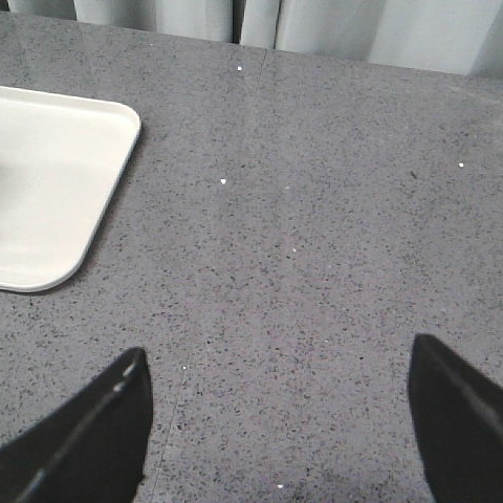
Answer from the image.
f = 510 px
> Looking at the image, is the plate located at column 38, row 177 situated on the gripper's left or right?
Left!
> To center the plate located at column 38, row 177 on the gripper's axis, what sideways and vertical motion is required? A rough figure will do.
Move 21 centimeters left and 4 centimeters down.
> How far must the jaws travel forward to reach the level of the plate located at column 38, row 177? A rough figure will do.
It's 34 centimeters.
